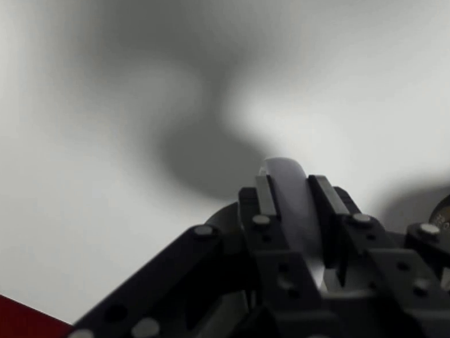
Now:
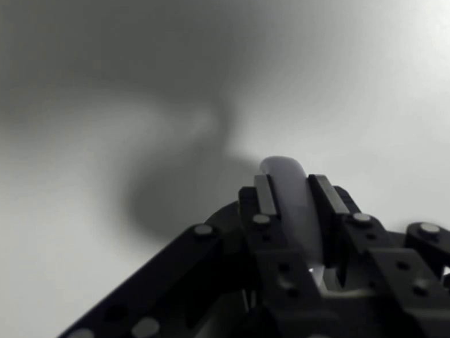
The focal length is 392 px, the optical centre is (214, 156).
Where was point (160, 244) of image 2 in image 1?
[234, 158]
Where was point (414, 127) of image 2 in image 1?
out of view
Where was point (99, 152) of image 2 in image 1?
[175, 70]
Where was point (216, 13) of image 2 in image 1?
out of view
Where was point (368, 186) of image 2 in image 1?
[449, 84]
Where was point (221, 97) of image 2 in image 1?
[286, 1]
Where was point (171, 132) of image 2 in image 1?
[239, 43]
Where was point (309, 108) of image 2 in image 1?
[379, 1]
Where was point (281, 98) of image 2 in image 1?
out of view
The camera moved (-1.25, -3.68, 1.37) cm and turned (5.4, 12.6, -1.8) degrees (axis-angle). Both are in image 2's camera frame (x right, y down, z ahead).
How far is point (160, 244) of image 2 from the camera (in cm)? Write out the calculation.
Match in image 1: (234, 158)
Lens distortion: small
Corrected for the turn = (234, 158) rotated by (-5.4, -12.6, 1.8) degrees = (146, 195)
Parallax in y = 195 - 244 = -49 px
Pixels from centre = 195 - 156 = 39 px
Depth = (focal length × move down - pixels from centre × move ahead) / parallax = (392 × (-3.68) - 39 × 1.37) / (-49) = (-1442.56 - 53.43) / (-49) = -1495.99 / (-49) = 30.5 cm
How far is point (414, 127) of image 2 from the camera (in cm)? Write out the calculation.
Match in image 1: out of view, so can't triangulate
Depth by eye ≈ 24.4 cm
